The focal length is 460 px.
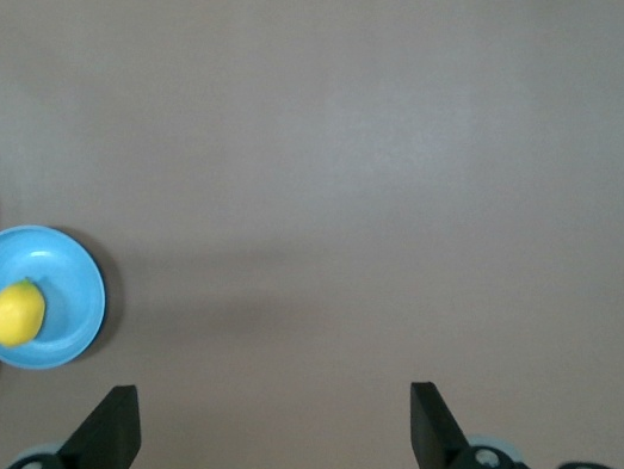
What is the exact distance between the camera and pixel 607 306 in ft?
2.119

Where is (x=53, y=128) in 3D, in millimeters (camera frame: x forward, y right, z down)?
(626, -358, -147)

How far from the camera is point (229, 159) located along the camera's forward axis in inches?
24.77

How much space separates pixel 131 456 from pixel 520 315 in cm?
61.6

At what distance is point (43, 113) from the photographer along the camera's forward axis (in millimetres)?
624

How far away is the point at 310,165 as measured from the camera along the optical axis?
0.629 metres

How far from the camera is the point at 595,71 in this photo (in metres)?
0.613

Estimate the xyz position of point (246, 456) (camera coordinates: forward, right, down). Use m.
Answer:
(0.672, -0.095, 0.321)

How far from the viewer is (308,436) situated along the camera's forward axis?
0.668m

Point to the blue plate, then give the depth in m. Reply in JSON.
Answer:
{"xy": [72, 279], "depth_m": 0.635}

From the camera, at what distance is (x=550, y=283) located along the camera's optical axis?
643 mm

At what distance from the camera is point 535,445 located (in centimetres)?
66.7

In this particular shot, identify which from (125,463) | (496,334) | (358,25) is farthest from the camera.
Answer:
(496,334)

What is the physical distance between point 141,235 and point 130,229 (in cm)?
1.7

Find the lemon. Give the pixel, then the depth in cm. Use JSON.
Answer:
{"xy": [16, 313], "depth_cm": 58.3}

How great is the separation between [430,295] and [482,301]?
74mm

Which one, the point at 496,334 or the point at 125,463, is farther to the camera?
the point at 496,334

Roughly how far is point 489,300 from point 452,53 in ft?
1.120

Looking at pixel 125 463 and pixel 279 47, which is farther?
pixel 279 47
